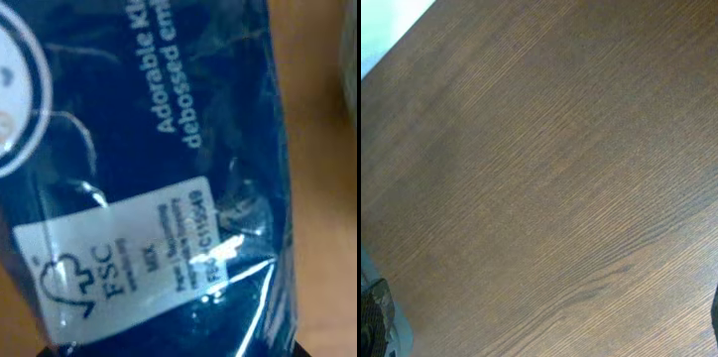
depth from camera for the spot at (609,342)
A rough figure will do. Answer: 359 mm
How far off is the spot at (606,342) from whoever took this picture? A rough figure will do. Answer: 360 mm
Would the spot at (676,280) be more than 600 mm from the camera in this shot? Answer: no
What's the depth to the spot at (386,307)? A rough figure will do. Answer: 94 mm
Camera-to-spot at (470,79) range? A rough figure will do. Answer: 416 mm
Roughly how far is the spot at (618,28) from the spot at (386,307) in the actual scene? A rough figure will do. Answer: 372 mm
